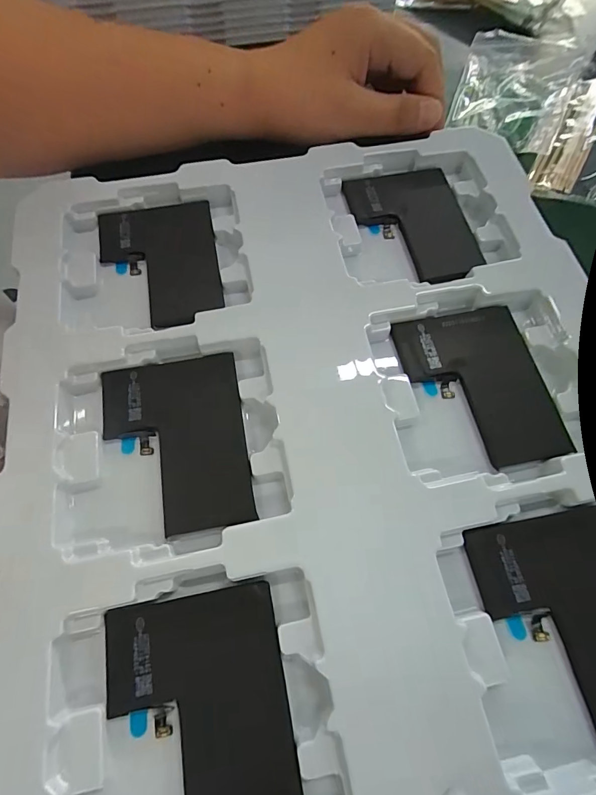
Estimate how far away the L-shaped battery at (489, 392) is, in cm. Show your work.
Endpoints: (443, 316), (517, 465)
Real size ≈ 7.8 cm
Size in the image = sqrt((517 - 443)^2 + (465 - 316)^2) = 166 px
Focal length ≈ 390 px
Depth = focal length * real size / size in the image = 390 * 7.8 / 166 = 18.3 cm
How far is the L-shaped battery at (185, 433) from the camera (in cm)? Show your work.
Endpoints: (160, 363), (187, 534)
Real size ≈ 7.6 cm
Size in the image = sqrt((187 - 160)^2 + (534 - 363)^2) = 173 px
Depth = focal length * real size / size in the image = 390 * 7.6 / 173 = 17.1 cm
